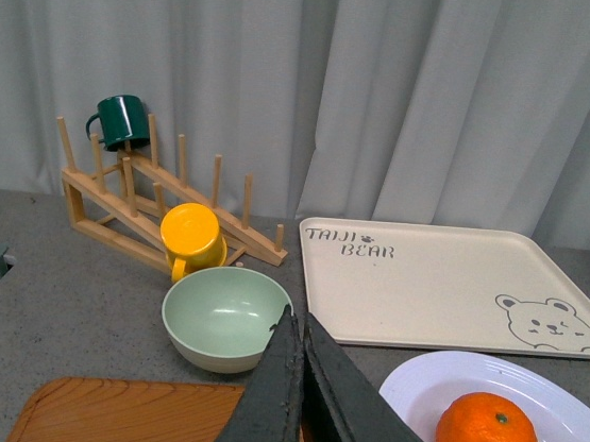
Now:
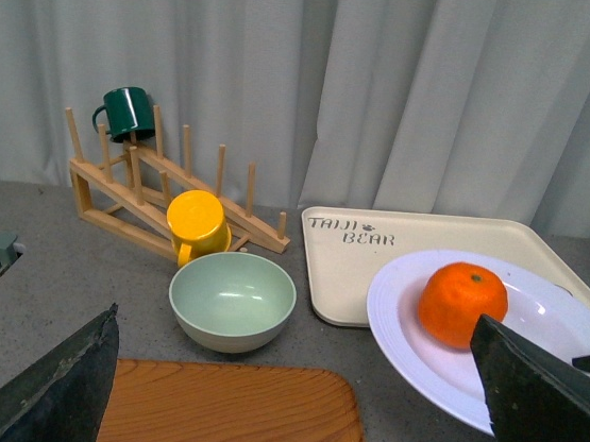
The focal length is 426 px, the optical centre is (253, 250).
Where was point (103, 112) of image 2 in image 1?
[97, 120]
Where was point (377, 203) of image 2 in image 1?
[377, 213]
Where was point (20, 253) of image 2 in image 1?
[11, 265]
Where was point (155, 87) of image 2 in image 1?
[150, 95]
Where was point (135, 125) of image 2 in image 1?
[129, 134]
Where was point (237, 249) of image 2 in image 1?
[233, 262]
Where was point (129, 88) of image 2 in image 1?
[123, 96]
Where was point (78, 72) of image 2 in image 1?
[71, 80]
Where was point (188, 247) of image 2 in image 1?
[182, 261]
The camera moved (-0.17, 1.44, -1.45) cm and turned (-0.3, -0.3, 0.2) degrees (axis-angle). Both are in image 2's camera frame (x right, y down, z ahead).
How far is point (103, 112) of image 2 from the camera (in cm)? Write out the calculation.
In image 1: (97, 120)
Lens distortion: small
With the camera's turn undone = (97, 120) rotated by (0.3, 0.3, -0.2) degrees = (99, 118)
Shift in y = 118 − 112 = 6 px, too small to triangulate
Depth ≈ 68.8 cm
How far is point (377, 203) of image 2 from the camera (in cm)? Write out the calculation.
In image 1: (377, 213)
Lens distortion: small
With the camera's turn undone = (377, 213) rotated by (0.3, 0.3, -0.2) degrees = (379, 210)
Shift in y = 210 − 203 = 7 px, too small to triangulate
Depth ≈ 72.8 cm
